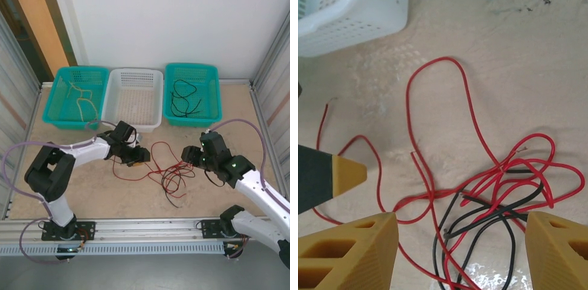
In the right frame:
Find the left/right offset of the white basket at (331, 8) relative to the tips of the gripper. 11.3 centimeters left
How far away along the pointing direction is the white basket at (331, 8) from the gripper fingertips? 17.3 centimeters
